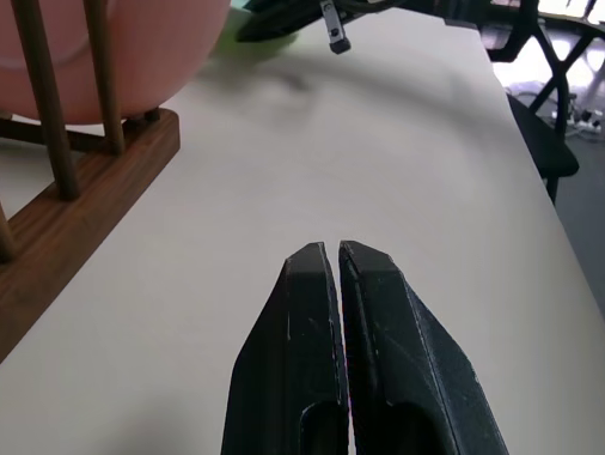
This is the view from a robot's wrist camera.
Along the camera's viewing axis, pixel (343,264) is 91 millimetres out.
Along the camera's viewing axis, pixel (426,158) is 284 millimetres out.
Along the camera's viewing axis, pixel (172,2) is 179 millimetres out.
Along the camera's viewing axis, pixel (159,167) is 234 millimetres out.
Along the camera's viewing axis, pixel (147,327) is 159 millimetres out.
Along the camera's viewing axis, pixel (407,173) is 267 millimetres out.
